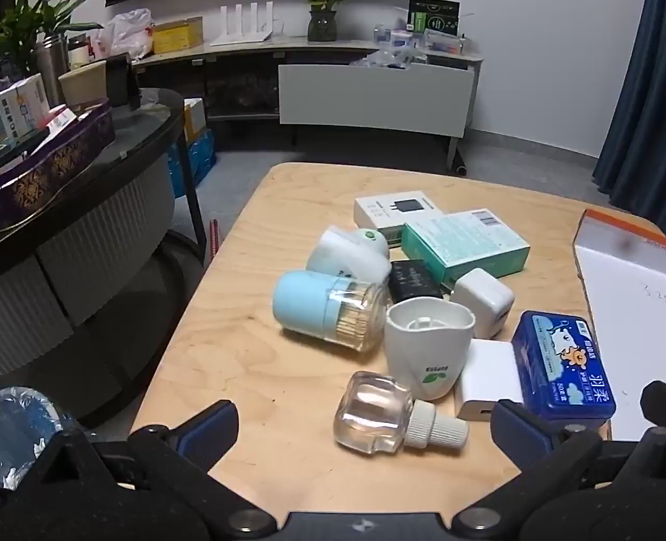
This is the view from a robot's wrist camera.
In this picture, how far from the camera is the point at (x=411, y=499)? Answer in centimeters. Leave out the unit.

19.1

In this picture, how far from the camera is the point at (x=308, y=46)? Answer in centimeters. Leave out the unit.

117.3

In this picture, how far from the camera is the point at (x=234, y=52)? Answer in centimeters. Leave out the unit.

119.3

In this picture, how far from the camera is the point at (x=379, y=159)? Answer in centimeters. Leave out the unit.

145.2

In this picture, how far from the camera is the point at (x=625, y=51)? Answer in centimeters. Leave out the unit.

115.1

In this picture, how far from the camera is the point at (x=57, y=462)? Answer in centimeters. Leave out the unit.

6.9

